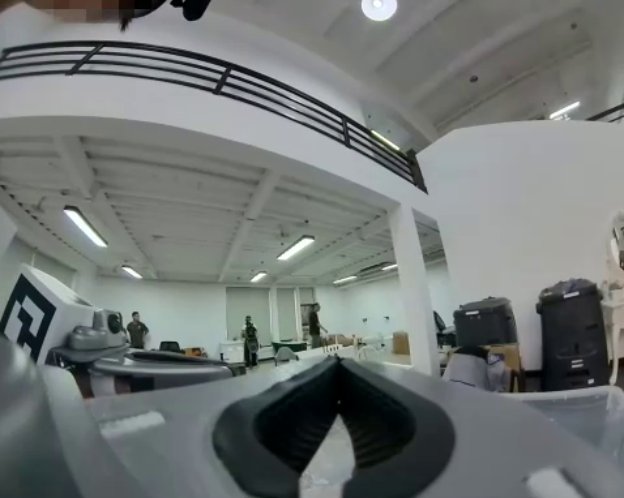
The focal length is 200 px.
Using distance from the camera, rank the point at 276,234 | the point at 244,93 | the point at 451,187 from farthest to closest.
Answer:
1. the point at 276,234
2. the point at 451,187
3. the point at 244,93

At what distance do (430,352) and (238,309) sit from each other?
533.7 centimetres

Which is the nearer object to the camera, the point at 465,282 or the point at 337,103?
the point at 465,282

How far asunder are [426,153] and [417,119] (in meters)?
2.153

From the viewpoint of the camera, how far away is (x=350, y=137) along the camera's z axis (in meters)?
2.312

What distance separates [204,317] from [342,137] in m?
5.700

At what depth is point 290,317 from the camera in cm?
579.6

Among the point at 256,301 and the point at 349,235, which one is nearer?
the point at 349,235

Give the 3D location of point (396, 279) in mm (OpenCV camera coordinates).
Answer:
(2430, 879, 5319)

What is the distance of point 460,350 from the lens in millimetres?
1111

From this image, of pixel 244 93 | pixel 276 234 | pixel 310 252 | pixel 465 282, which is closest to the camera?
pixel 244 93

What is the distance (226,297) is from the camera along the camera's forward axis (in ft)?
18.499

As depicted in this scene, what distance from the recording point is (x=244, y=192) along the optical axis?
222.1 cm

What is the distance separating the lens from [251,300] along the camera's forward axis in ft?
19.267

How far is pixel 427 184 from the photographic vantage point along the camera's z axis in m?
2.790

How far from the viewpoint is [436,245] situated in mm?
4344

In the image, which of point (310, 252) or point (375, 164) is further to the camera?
point (310, 252)

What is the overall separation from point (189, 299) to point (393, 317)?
589.0cm

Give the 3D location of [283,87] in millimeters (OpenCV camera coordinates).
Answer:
(-372, -1879, 1988)

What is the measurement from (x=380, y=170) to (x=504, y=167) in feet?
5.541

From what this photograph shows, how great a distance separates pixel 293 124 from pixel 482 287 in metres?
2.777

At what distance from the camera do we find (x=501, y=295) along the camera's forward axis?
1642mm

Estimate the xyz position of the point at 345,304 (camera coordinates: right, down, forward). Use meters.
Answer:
(1.010, 1.711, 5.845)
